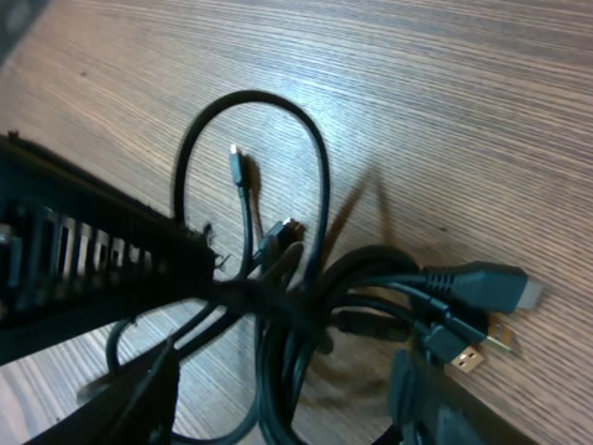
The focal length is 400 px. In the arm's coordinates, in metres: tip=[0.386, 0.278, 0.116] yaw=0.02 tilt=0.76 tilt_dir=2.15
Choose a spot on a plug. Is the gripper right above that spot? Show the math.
Plug: at (493, 288)
Going straight down, the gripper lands at: (397, 333)
Offset right in the picture ≈ 0.044 m
Offset up in the picture ≈ 0.021 m
Picture right, in the arm's axes = (cos(yaw), sin(yaw)) = (cos(0.02), sin(0.02)) = (1.000, 0.020)
Picture up, in the arm's axes = (-sin(yaw), cos(yaw)) = (-0.020, 1.000)
Move = offset right · picture right + offset up · picture up = 0.044 · (1.000, 0.020) + 0.021 · (-0.020, 1.000) = (0.044, 0.022) m
New position = tip + move = (0.386, 0.278) + (0.044, 0.022) = (0.430, 0.300) m
Distance to move = √(0.044² + 0.022²) = 0.049 m
Lined up (within 0.02 m)? 0.049 ≥ 0.02, so no
